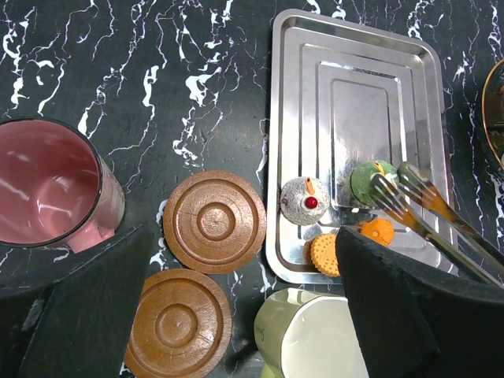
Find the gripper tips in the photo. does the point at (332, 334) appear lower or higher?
Lower
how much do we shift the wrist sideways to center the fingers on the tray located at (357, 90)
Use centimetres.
Right by 15.0cm
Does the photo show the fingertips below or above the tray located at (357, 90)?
Below
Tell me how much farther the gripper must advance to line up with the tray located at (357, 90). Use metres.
0.291m
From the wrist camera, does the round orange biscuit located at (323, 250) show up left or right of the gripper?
Right
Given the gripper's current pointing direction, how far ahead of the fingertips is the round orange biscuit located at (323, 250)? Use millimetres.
88mm
